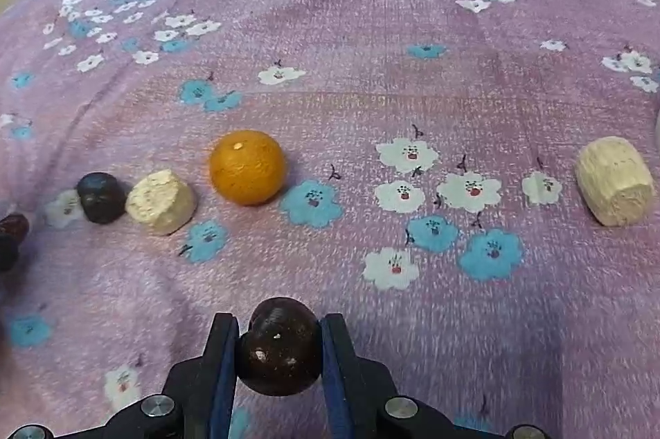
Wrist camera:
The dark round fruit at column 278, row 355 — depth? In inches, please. approximately 4.1 inches
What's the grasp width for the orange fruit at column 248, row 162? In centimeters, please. approximately 3.1 centimeters
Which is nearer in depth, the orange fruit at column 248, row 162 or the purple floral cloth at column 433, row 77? the orange fruit
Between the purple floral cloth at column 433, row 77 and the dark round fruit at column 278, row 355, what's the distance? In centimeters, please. approximately 17.7 centimeters
